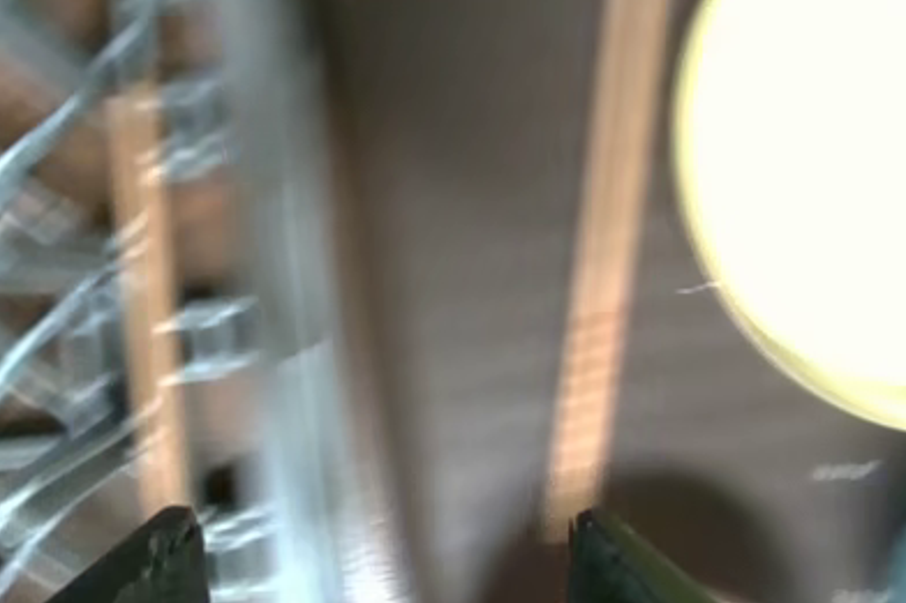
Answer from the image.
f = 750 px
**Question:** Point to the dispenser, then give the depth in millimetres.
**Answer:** I don't see the dispenser anywhere in the frame.

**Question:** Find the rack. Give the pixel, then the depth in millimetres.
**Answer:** <144, 285>, 217 mm

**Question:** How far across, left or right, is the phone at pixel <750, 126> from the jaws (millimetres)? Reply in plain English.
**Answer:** I can't find the phone in this picture.

